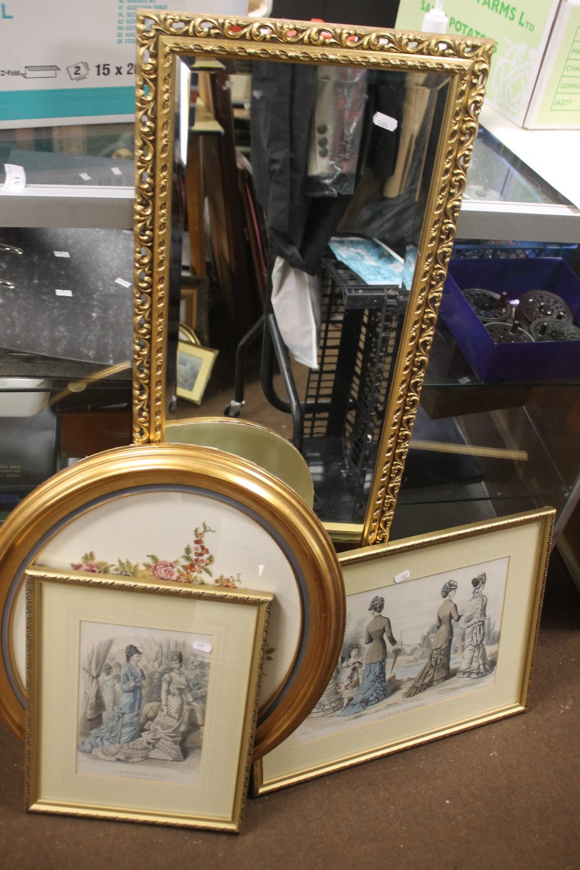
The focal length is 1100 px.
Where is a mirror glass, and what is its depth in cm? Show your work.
Location: (297, 252)
Edge pixels: (301, 64), (315, 510)
Apparent size = sqrt((315 - 301)^2 + (510 - 64)^2) = 446 px
True size: about 67.8 cm
Depth = focal length * true size / apparent size = 1100 * 67.8 / 446 = 167.2 cm
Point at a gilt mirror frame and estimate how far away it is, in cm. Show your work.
Location: (433, 233)
Edge pixels: (276, 20), (363, 542)
Apparent size = sqrt((363 - 276)^2 + (542 - 20)^2) = 529 px
True size: about 75.0 cm
Depth = focal length * true size / apparent size = 1100 * 75.0 / 529 = 156.0 cm
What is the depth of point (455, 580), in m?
1.973
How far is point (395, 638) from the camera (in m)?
1.968
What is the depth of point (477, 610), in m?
2.017
